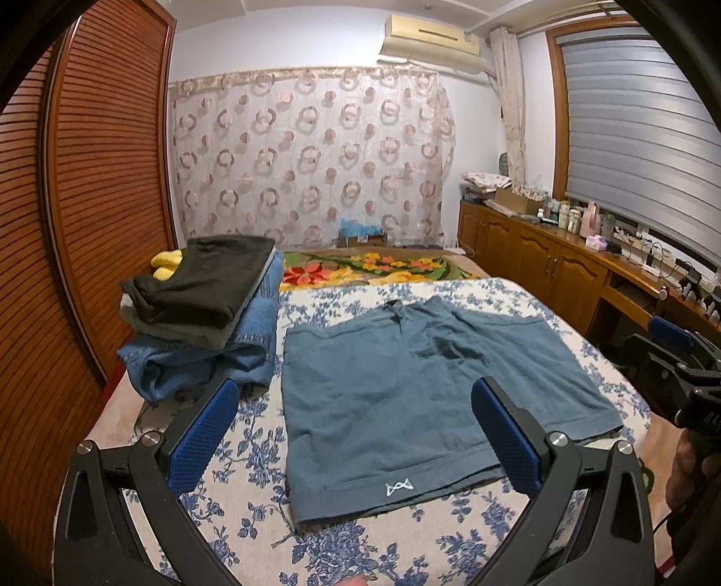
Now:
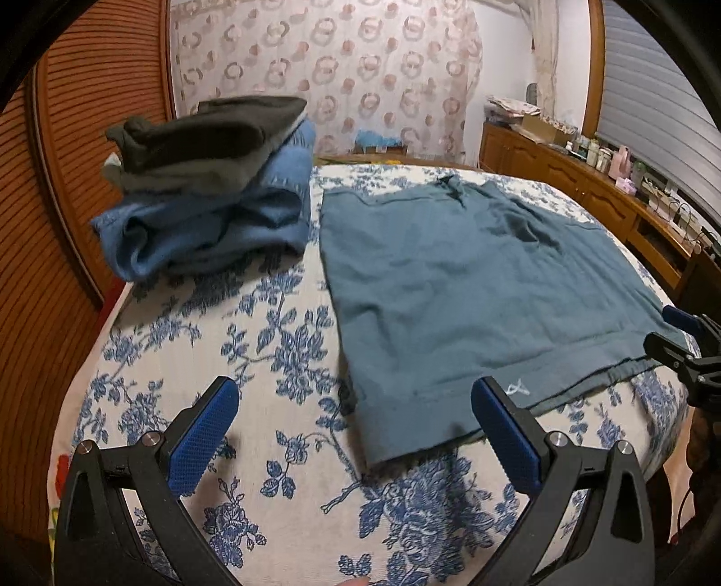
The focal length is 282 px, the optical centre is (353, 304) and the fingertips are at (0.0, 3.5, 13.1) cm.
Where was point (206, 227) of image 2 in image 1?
[201, 369]
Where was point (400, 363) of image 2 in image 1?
[321, 468]
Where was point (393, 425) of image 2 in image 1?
[311, 503]
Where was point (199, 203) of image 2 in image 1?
[196, 353]
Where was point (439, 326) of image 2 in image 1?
[354, 443]
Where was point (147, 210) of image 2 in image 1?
[160, 355]
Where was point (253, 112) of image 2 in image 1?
[227, 288]
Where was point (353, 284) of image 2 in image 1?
[299, 412]
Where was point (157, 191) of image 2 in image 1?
[164, 338]
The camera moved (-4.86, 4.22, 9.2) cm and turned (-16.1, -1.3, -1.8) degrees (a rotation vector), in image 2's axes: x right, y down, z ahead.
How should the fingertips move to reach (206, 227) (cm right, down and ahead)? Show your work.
In image 1: (201, 369)
Lens distortion: too large to triangulate
Estimated depth ≈ 17.0 cm
Right of the camera ≈ -10.2 cm
Down from the camera ≈ -5.4 cm
Offset = (right, down, depth) - fingertips = (-10.2, -5.4, 17.0) - (0.0, 3.5, 13.1) = (-10.2, -8.9, 3.9) cm
Between the fingers? no
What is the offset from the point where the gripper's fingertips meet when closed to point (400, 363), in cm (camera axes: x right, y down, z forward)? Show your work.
In image 1: (321, 468)
Lens distortion: too large to triangulate
Estimated depth ≈ 14.3 cm
Right of the camera = (x - centre x) × depth / focal length = (400 - 353) × 14.3 / 282 = 2.4 cm
Down from the camera = (y - centre y) × depth / focal length = (363 - 304) × 14.3 / 282 = 3.0 cm
Offset = (right, down, depth) - fingertips = (2.4, 3.0, 14.3) - (0.0, 3.5, 13.1) = (2.4, -0.5, 1.2) cm
Between the fingers? maybe
